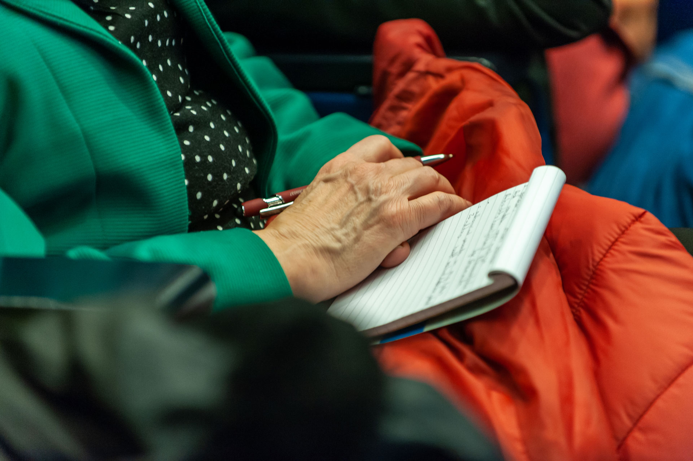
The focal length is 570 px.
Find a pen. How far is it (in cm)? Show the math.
Pixel: (293, 193)
Endpoints: (243, 212), (451, 153)
Size in pixels = √((451 - 243)² + (212 - 153)²) = 216 px
Actual size ≈ 15.5 cm
Depth = focal length · actual size / size in pixels = 570 · 15.5 / 216 = 40.9 cm
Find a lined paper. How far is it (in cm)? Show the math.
Pixel: (459, 255)
Endpoints: (344, 320), (565, 179)
Size in pixels = √((565 - 344)² + (320 - 179)²) = 262 px
Actual size ≈ 14.3 cm
Depth = focal length · actual size / size in pixels = 570 · 14.3 / 262 = 31.1 cm
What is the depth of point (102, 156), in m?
0.330
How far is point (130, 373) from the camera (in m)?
0.184
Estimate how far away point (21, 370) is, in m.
0.198
